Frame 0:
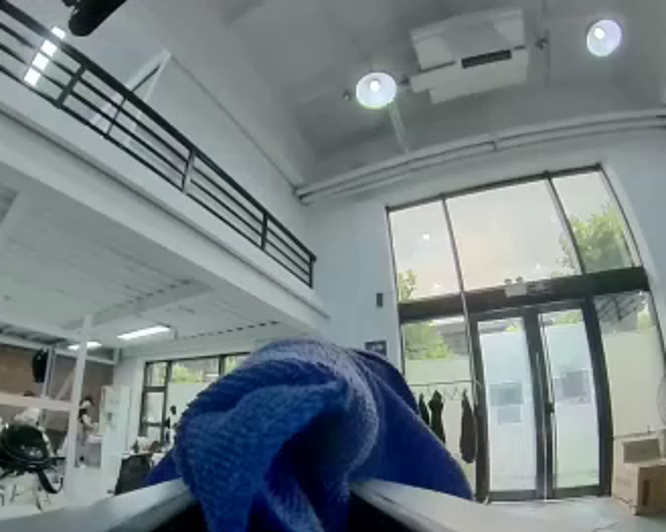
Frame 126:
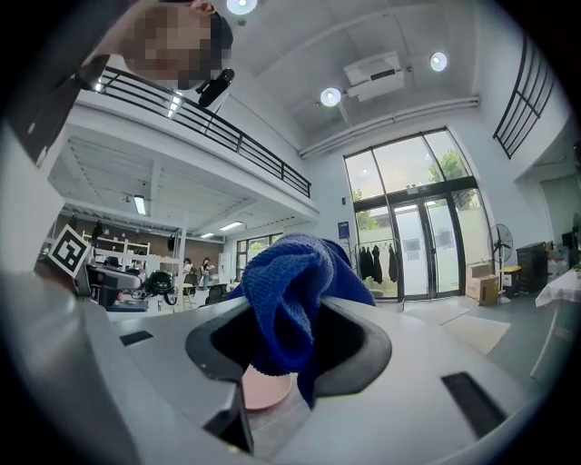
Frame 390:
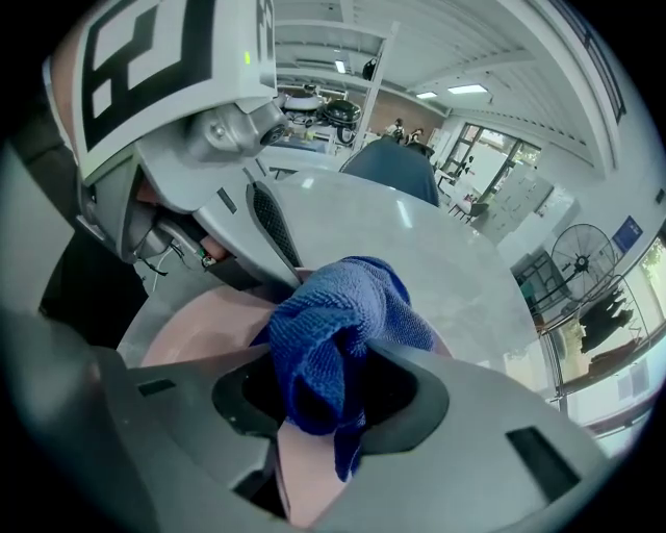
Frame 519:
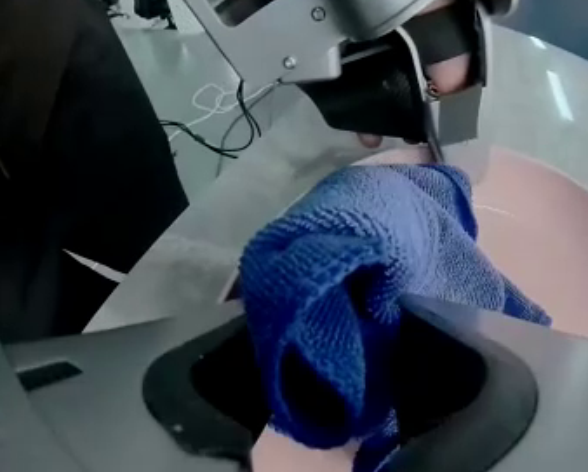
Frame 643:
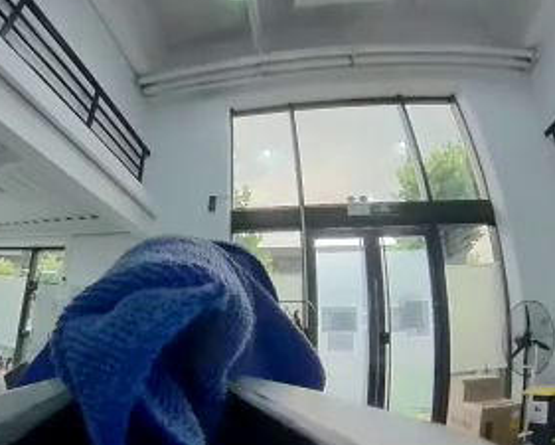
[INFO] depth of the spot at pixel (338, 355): 3.4 meters
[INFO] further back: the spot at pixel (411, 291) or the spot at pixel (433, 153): the spot at pixel (433, 153)
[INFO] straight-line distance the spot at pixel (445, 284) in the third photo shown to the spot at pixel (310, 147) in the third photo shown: 2.2 meters
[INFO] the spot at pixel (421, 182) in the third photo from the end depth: 0.6 meters
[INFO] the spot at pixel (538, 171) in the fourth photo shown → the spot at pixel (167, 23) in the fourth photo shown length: 2.8 meters
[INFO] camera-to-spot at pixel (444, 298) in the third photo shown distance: 0.2 meters
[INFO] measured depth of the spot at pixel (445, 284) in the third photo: 0.2 meters
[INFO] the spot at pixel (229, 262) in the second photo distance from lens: 6.2 meters
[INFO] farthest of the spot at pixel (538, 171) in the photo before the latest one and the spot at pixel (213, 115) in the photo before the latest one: the spot at pixel (213, 115) in the photo before the latest one
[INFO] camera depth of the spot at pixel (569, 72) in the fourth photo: 0.2 meters
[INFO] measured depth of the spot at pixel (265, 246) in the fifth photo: 3.8 meters
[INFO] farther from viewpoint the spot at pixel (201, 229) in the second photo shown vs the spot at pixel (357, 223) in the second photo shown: the spot at pixel (201, 229) in the second photo shown
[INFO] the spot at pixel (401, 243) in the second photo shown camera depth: 2.8 meters
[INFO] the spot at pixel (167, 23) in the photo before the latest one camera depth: 1.8 meters
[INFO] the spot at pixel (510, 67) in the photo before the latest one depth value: 0.2 meters
